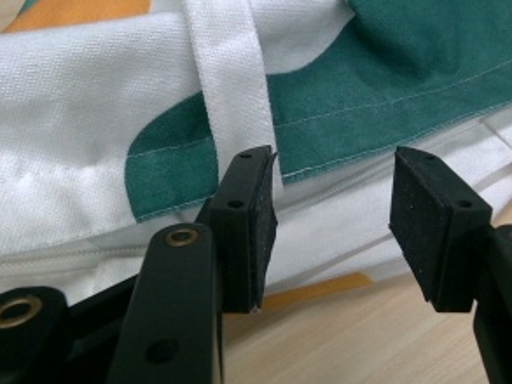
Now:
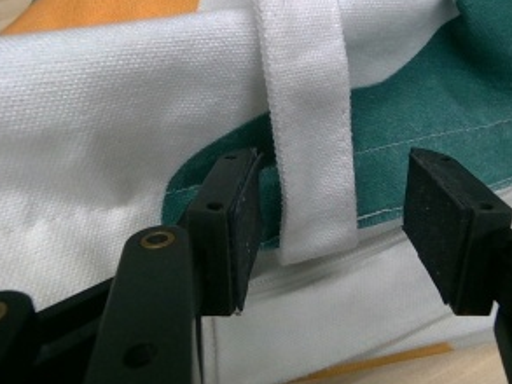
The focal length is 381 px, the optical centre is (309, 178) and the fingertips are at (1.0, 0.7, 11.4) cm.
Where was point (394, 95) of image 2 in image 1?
[311, 79]
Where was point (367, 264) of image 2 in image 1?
[299, 216]
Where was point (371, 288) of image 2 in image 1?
[301, 233]
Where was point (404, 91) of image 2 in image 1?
[320, 76]
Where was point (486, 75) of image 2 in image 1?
[388, 62]
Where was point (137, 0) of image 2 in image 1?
[100, 10]
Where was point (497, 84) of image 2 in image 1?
[399, 69]
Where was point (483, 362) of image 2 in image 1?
[402, 294]
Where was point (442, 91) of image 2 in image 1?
[353, 75]
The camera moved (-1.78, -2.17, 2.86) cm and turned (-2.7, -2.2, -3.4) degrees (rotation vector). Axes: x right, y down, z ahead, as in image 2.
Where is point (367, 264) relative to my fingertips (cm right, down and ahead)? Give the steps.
Same point in image 1: (299, 216)
Lens distortion: small
Without the rotation = (299, 216) rotated by (2.7, 2.2, 3.4) degrees = (312, 198)
Parallax in y = 198 - 264 = -66 px
Pixels from centre = 198 - 178 = 20 px
Depth = (focal length * move down - pixels from centre * move ahead) / parallax = (381 * (-2.17) - 20 * 2.86) / (-66) = (-826.77 - 57.2) / (-66) = -883.97 / (-66) = 13.4 cm
Right of the camera = (x - centre x) * depth / focal length = (367 - 309) * 13.4 / 381 = 2.0 cm
Down from the camera = (y - centre y) * depth / focal length = (264 - 178) * 13.4 / 381 = 3.0 cm
Offset = (right, down, depth) - fingertips = (2.0, 3.0, 13.4) - (1.0, 0.7, 11.4) = (1.0, 2.3, 2.0) cm
Between the fingers? no
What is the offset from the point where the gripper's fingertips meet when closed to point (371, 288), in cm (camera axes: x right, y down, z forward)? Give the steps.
Same point in image 1: (301, 233)
Lens distortion: small
Without the rotation = (301, 233) rotated by (2.7, 2.2, 3.4) degrees = (313, 215)
Parallax in y = 215 - 288 = -73 px
Pixels from centre = 215 - 178 = 37 px
Depth = (focal length * move down - pixels from centre * move ahead) / parallax = (381 * (-2.17) - 37 * 2.86) / (-73) = (-826.77 - 105.82) / (-73) = -932.59 / (-73) = 12.8 cm
Right of the camera = (x - centre x) * depth / focal length = (371 - 309) * 12.8 / 381 = 2.1 cm
Down from the camera = (y - centre y) * depth / focal length = (288 - 178) * 12.8 / 381 = 3.7 cm
Offset = (right, down, depth) - fingertips = (2.1, 3.7, 12.8) - (1.0, 0.7, 11.4) = (1.1, 3.0, 1.4) cm
Between the fingers? no
